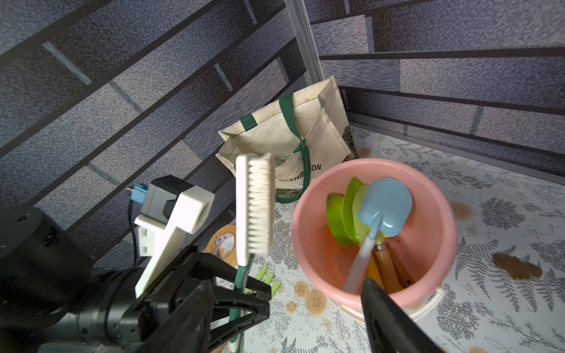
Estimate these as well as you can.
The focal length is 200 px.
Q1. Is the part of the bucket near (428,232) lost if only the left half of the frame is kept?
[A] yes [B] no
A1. [A] yes

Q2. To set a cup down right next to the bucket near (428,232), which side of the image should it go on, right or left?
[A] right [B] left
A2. [A] right

